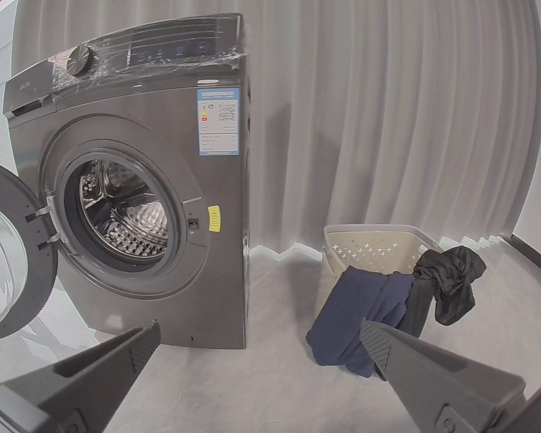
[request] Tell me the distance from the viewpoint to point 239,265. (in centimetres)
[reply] 45.6 centimetres
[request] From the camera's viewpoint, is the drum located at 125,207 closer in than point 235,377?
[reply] no
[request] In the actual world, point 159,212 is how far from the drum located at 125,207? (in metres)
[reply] 0.166 metres
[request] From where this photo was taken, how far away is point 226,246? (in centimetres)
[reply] 43.2 centimetres
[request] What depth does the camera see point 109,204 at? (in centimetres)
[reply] 65.8 centimetres
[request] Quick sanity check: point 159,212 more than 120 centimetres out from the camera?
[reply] no
